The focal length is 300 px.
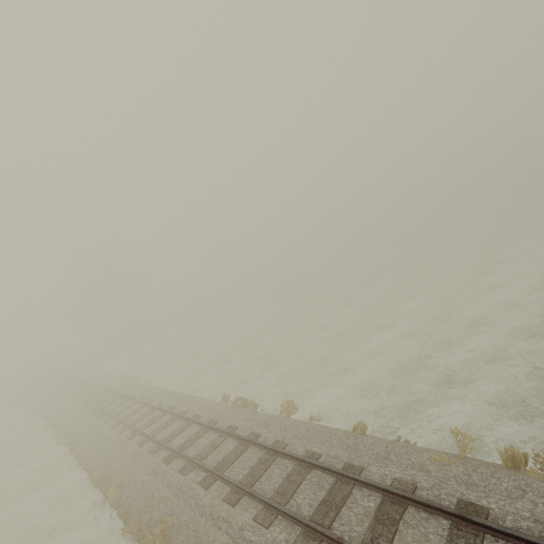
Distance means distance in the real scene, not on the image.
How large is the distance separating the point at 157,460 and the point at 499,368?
545 inches

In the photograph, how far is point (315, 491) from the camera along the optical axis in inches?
327

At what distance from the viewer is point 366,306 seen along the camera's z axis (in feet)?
83.2

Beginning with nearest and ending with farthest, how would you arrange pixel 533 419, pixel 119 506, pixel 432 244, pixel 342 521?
pixel 342 521 < pixel 533 419 < pixel 119 506 < pixel 432 244

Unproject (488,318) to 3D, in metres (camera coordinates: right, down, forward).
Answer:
(11.15, 2.41, 16.09)

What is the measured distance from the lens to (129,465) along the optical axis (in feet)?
42.6

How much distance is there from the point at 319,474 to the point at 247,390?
33.6 ft

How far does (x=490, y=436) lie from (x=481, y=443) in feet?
1.22

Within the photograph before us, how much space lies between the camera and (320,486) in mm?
8384

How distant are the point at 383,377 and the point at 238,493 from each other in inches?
328

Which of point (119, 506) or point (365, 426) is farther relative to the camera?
point (119, 506)

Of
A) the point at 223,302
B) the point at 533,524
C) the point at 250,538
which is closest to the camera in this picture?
the point at 533,524

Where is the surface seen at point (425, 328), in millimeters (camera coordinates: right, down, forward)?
(8743, 3218, 17746)

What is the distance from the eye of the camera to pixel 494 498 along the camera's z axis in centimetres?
662

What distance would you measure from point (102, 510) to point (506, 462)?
14.2 meters

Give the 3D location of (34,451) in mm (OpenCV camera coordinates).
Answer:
(-16435, 12392, 21136)

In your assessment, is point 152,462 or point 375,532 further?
point 152,462

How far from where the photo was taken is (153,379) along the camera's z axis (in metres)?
27.1

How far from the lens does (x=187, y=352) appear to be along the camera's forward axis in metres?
32.1

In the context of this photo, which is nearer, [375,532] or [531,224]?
[375,532]
